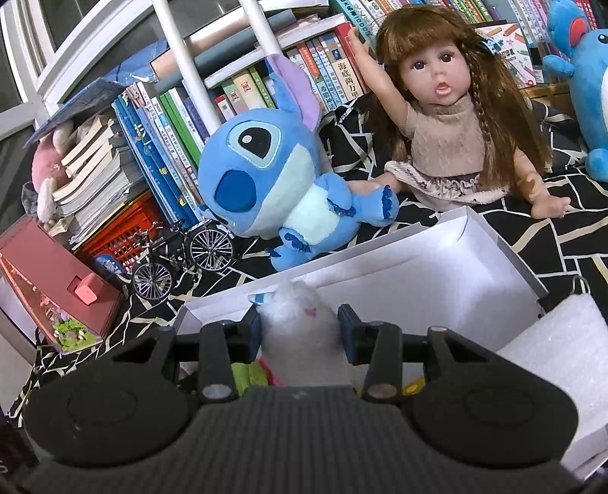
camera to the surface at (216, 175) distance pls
0.257 m
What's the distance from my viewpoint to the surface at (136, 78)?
0.431 m
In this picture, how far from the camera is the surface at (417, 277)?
0.218 m
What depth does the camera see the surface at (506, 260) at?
0.165 m
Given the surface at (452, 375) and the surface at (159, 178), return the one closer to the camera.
the surface at (452, 375)
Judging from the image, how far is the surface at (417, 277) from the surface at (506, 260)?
0.077 m
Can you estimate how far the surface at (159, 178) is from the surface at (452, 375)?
0.427 m
